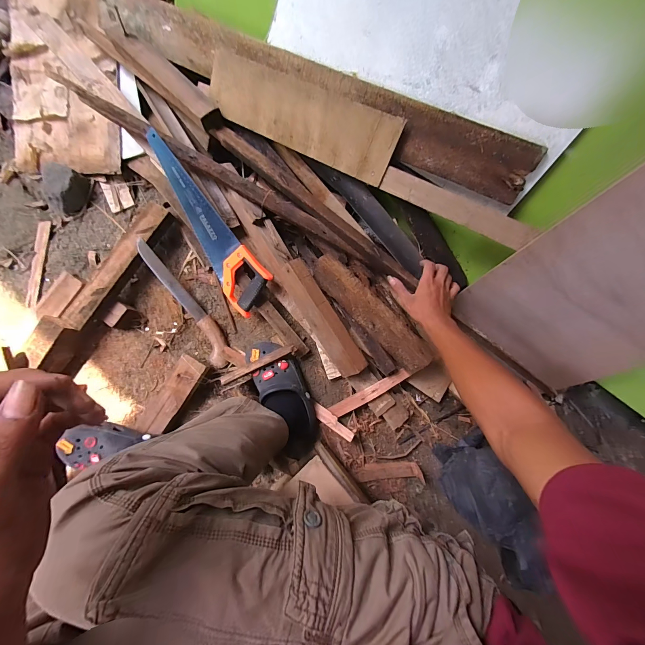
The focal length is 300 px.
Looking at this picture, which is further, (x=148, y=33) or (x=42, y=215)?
(x=42, y=215)

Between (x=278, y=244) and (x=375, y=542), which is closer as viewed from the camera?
(x=375, y=542)

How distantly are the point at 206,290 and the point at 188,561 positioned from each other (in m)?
0.639

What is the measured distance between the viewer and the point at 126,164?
0.801 metres

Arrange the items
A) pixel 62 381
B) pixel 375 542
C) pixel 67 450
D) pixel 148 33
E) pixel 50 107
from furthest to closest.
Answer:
pixel 50 107 > pixel 148 33 > pixel 67 450 > pixel 375 542 > pixel 62 381

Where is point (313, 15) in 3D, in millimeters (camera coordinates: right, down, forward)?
(-17, -583, 577)

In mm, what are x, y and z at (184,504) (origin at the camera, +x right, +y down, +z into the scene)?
(-131, 174, 289)

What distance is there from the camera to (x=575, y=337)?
2.007ft

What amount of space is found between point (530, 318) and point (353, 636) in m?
0.625

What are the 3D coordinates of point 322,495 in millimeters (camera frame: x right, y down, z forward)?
(0, 268, 470)

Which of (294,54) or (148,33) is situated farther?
(148,33)

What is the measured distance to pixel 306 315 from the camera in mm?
697

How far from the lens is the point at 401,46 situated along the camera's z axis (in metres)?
0.545

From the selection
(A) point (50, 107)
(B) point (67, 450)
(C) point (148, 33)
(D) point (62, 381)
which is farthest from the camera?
(A) point (50, 107)

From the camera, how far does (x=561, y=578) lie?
212 millimetres

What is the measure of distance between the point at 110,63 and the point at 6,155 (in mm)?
407

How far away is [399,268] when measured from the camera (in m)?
0.635

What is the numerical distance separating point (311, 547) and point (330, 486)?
0.183 metres

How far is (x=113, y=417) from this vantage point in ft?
2.402

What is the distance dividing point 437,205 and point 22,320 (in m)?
1.017

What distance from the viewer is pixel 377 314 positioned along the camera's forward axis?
0.648 m

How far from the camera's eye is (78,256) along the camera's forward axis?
0.806m

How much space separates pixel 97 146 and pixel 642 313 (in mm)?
1270
